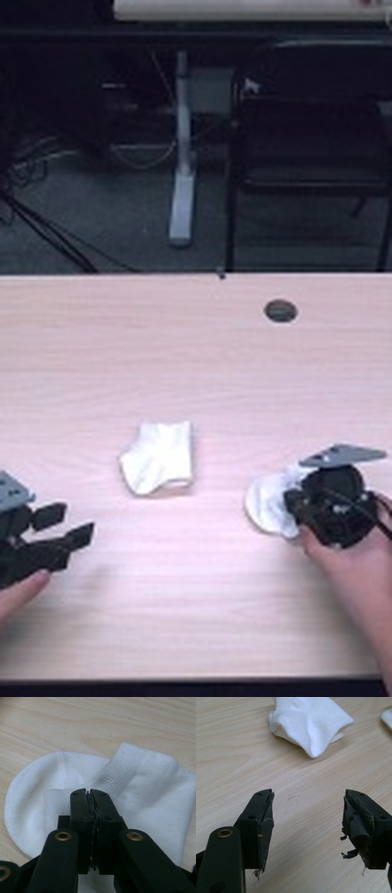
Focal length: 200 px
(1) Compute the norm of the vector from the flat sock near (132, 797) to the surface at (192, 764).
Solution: 0.071 m
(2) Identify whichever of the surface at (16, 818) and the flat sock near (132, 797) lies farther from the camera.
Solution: the surface at (16, 818)
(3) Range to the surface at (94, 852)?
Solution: 0.080 m
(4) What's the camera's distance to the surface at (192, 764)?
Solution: 0.139 m
